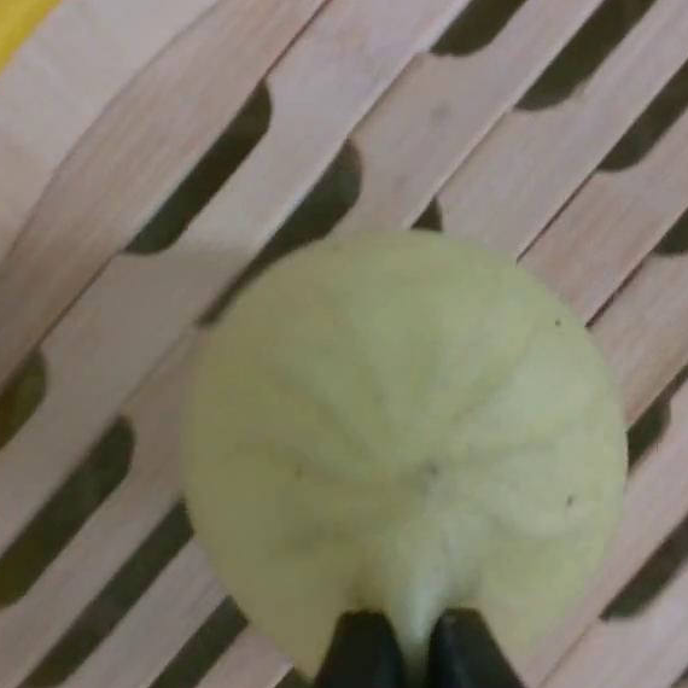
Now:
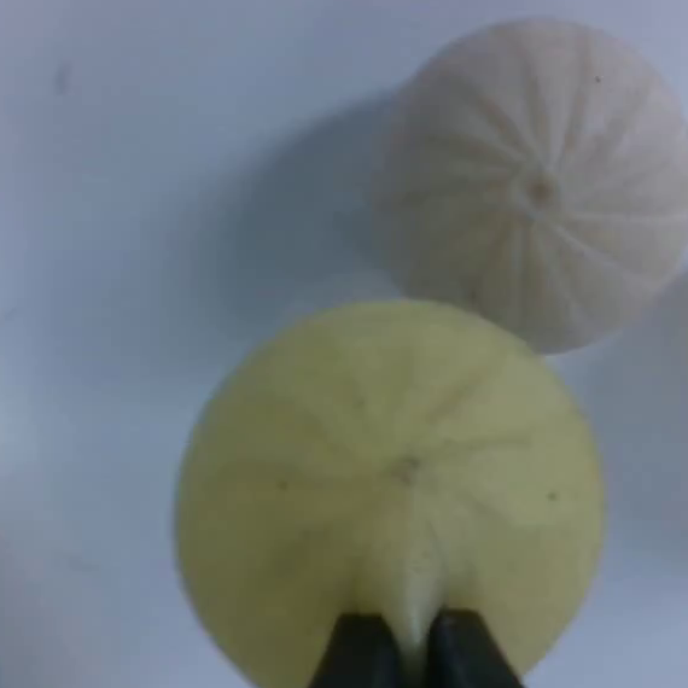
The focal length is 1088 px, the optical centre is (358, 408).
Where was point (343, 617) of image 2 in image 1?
on the gripper
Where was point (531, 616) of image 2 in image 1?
moved
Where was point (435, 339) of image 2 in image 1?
moved
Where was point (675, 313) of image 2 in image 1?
out of view
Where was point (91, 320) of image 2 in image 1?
out of view
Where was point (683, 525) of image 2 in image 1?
out of view
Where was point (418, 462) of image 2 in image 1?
moved
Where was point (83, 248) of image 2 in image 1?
out of view
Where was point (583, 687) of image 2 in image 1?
out of view
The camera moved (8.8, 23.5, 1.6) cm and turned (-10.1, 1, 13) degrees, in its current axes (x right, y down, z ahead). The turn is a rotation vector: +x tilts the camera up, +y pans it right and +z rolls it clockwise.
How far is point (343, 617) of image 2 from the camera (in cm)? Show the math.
In image 1: it moves with the camera, so can't triangulate
Estimated depth ≈ 11.4 cm
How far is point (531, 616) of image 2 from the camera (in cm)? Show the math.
In image 1: it moved, so can't triangulate
Estimated depth ≈ 12.2 cm
